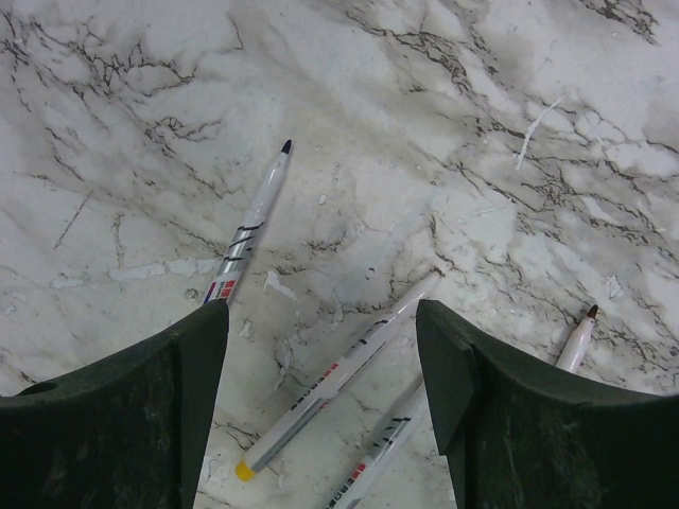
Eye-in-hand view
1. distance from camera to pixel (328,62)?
0.192 m
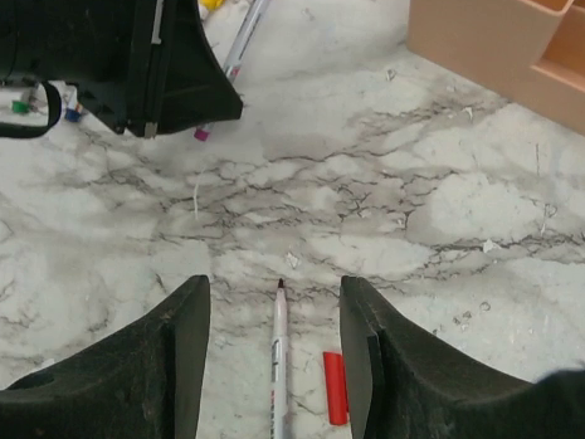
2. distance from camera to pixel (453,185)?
0.315 m
